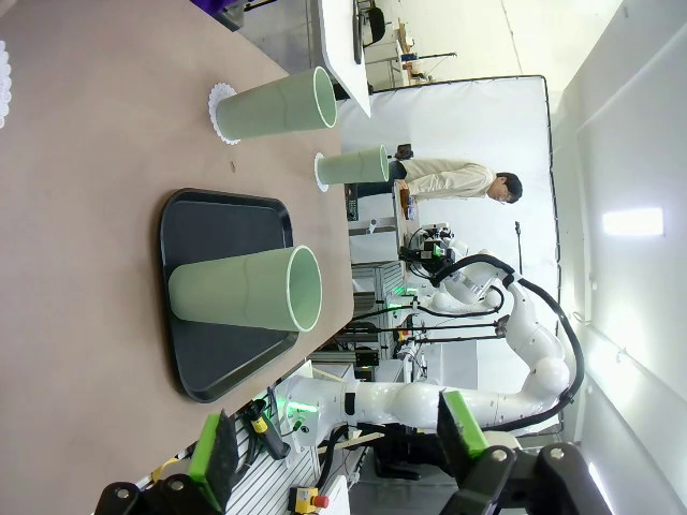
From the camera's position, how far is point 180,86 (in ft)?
1.42

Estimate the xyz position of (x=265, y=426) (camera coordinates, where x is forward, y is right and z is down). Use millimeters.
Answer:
(770, -153, 341)

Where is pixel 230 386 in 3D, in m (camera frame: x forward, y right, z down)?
(0.510, -0.149, 0.168)

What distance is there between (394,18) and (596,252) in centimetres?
319.9

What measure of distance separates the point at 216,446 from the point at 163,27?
48.3cm

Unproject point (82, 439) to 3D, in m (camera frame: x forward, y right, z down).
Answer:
(0.270, -0.228, 0.155)

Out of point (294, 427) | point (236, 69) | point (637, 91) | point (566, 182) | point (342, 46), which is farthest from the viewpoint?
point (566, 182)

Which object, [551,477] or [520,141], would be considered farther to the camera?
[520,141]

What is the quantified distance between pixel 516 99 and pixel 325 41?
103.99 inches

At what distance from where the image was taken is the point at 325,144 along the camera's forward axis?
104.9 centimetres

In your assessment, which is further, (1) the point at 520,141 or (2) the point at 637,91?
(1) the point at 520,141

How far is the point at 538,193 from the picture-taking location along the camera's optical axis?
122.21 inches

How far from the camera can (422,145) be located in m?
3.31

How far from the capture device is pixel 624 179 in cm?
257.8

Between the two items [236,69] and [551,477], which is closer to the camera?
[551,477]

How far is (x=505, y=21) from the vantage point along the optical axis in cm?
320.6

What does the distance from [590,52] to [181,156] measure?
12.833 feet

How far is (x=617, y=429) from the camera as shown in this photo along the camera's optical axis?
2.61 m

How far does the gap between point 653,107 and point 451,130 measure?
178.9 centimetres

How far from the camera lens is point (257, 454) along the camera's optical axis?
2.589 ft

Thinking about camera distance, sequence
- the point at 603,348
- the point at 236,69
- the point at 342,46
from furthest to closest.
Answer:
the point at 603,348 > the point at 342,46 > the point at 236,69

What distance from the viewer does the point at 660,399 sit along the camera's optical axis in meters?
2.05

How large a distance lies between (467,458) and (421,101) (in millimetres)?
3579
